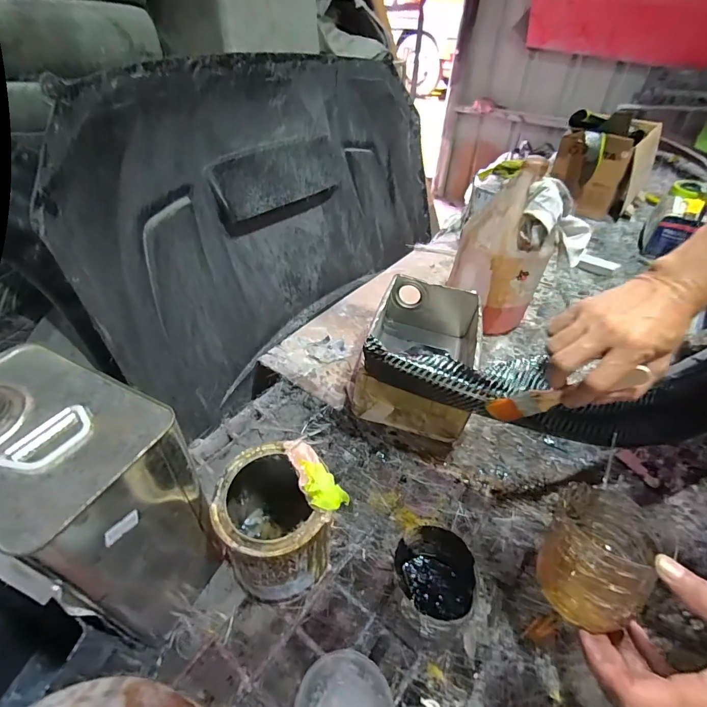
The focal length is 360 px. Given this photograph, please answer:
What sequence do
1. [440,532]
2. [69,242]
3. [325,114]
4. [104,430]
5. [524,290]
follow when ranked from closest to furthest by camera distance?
[104,430] < [440,532] < [524,290] < [69,242] < [325,114]

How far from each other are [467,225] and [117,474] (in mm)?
628

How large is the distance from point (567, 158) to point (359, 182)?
3.137 feet

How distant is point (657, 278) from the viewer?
1.062 ft

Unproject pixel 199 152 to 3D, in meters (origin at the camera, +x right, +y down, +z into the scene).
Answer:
(-0.480, -0.628, 1.132)

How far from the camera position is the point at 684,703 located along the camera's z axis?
22.4 cm

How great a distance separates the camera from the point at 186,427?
1.209m

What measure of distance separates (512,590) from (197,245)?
121.4 cm

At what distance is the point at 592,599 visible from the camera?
0.928 ft

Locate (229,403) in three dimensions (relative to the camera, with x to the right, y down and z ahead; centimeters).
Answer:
(-46.5, 18.8, 136.1)

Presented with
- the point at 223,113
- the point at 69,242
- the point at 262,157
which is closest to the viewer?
the point at 69,242

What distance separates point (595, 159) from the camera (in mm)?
1006

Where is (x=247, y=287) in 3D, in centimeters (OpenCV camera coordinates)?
(-40.5, -25.4, 139.0)

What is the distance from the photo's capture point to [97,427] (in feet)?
0.794

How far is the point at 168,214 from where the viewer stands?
1086mm

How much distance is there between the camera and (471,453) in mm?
510

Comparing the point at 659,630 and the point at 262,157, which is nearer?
the point at 659,630

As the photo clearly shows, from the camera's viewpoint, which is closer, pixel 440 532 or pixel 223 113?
pixel 440 532

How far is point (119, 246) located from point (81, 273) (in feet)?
0.421

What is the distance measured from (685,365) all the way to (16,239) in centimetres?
135.1

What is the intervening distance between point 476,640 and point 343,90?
182.9cm

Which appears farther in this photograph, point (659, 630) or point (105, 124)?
point (105, 124)

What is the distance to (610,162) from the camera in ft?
3.278
